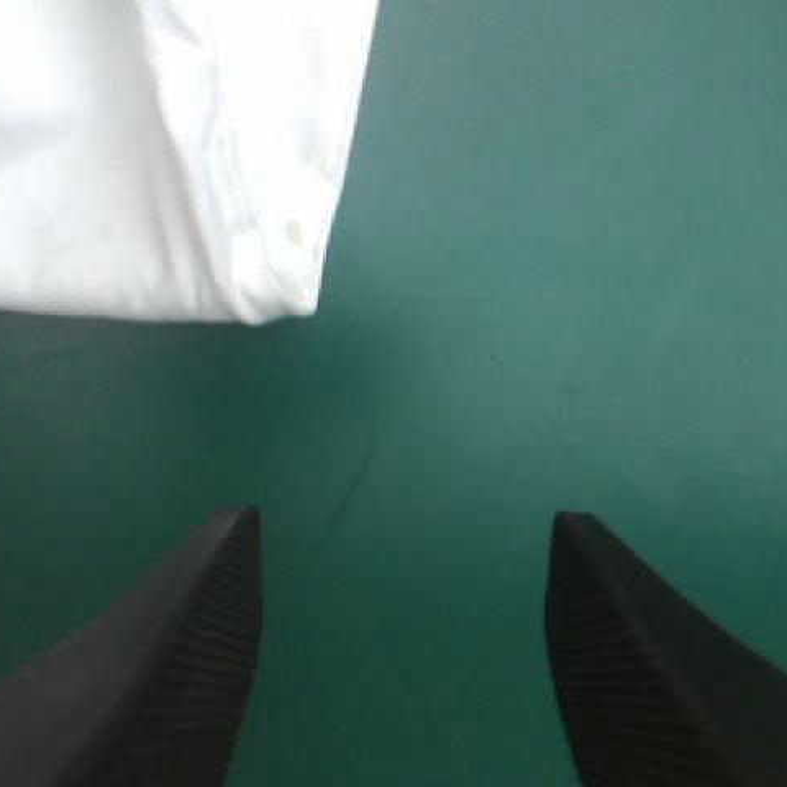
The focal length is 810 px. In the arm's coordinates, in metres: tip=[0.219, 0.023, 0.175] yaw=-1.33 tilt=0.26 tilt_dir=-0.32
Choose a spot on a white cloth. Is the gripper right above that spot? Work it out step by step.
White cloth: at (133, 159)
Where the gripper would land: (348, 423)
Offset right in the image ≈ -0.053 m
Offset up in the image ≈ 0.066 m
Image right, in the arm's axes = (cos(yaw), sin(yaw)) = (cos(-1.33), sin(-1.33)) = (0.238, -0.971)
Image up, in the arm's axes = (-sin(yaw), cos(yaw)) = (0.971, 0.238)
Move = offset right × image right + offset up × image up = -0.053 × (0.238, -0.971) + 0.066 × (0.971, 0.238) = (0.051, 0.067) m
Target = tip + move = (0.219, 0.023) + (0.051, 0.067) = (0.270, 0.090) m
Distance to move = √(0.051² + 0.067²) = 0.084 m
Lined up (within 0.02 m)? 0.084 ≥ 0.02, so no
